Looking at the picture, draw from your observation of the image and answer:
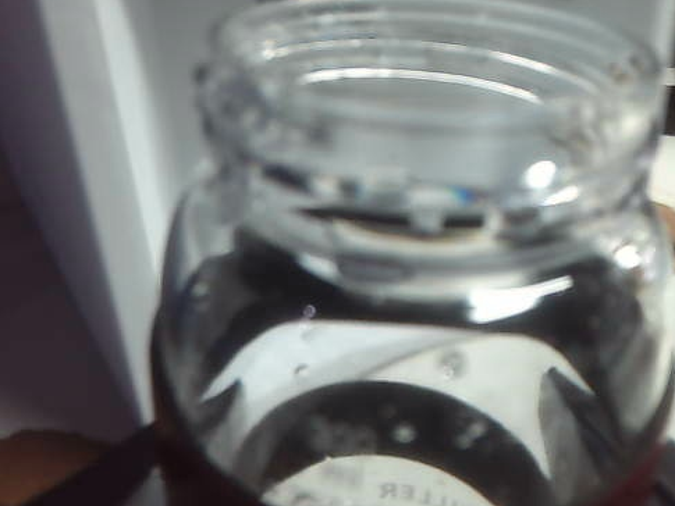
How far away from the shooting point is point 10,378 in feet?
1.012

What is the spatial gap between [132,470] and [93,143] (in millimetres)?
120

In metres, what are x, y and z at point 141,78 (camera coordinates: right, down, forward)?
(-0.053, -0.047, 0.175)

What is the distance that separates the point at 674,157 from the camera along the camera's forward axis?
0.415m

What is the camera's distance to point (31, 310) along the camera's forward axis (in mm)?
354

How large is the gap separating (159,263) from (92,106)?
5.3cm

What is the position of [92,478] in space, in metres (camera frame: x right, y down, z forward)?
(-0.028, 0.026, 0.077)

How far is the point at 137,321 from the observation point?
0.669ft

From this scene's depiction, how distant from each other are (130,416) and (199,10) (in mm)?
176

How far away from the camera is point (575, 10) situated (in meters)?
0.259

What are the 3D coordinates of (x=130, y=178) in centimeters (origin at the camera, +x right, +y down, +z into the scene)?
(-5.9, -2.2, 18.7)

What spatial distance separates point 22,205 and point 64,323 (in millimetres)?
121

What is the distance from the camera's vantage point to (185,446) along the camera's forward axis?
0.087 metres

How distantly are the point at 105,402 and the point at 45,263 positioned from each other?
0.470ft

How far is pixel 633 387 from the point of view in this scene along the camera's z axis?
24.5 cm

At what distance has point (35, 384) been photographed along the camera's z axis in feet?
0.994

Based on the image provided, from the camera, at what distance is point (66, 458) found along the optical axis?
248mm

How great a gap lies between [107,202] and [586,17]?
20.6 centimetres
